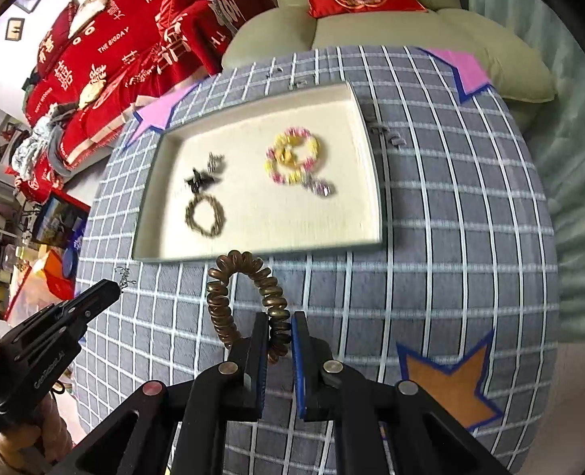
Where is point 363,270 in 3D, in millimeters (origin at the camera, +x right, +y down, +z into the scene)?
(66, 29, 221)

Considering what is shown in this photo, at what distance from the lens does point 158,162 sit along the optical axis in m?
0.323

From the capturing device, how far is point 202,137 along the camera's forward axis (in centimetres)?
33.8

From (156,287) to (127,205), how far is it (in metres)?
0.178

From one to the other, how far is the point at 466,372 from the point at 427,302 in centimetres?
8.4

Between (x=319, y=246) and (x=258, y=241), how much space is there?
0.079 m

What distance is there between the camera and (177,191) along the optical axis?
0.316 metres

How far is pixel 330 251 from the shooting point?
219mm

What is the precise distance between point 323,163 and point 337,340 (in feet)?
0.603

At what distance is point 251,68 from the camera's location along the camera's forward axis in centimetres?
37.4

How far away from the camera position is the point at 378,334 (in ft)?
0.656

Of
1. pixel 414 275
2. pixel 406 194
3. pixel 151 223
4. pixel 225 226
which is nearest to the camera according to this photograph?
pixel 414 275

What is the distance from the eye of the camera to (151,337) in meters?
0.263

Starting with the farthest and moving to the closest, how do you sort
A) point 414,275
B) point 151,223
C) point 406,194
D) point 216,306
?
1. point 151,223
2. point 406,194
3. point 414,275
4. point 216,306

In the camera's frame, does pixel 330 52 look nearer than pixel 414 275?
No

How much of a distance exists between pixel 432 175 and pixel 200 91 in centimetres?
42.2

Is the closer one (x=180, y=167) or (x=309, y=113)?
(x=309, y=113)

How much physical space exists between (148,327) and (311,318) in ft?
0.708

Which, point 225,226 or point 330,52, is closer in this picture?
point 225,226

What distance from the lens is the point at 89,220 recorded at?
0.383 meters

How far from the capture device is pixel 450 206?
215 mm

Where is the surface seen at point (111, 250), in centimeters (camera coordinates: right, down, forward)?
(-30.3, 1.5, 33.6)

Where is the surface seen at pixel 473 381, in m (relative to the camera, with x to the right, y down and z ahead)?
(0.177, 0.130, 0.157)
